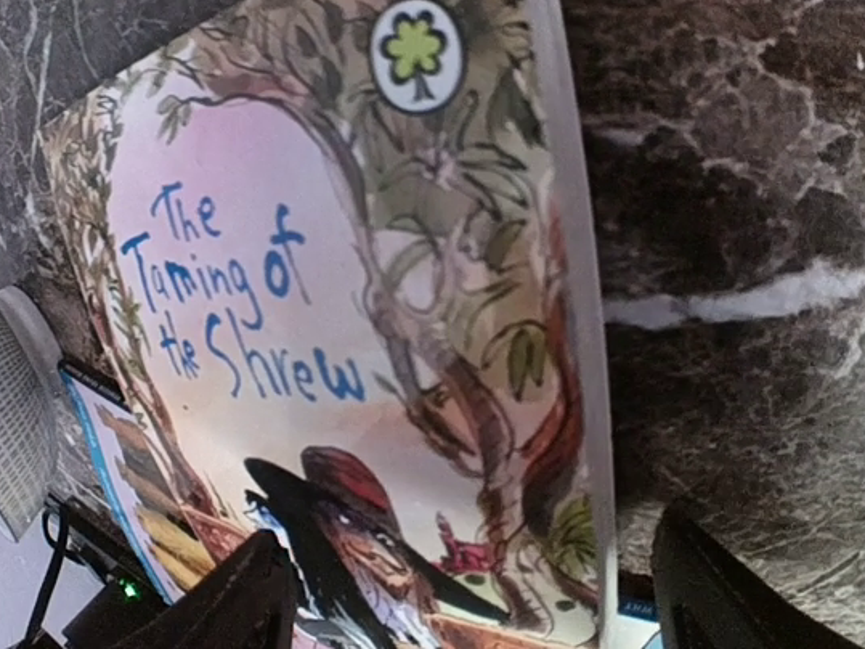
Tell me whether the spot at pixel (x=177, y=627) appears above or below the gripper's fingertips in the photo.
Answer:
In the photo, the spot at pixel (x=177, y=627) is below the gripper's fingertips.
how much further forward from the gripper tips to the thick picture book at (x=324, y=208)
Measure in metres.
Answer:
0.007 m along the approach axis.
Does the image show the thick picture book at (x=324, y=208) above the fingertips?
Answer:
Yes.
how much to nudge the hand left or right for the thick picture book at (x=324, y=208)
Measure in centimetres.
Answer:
2.1 cm to the left.
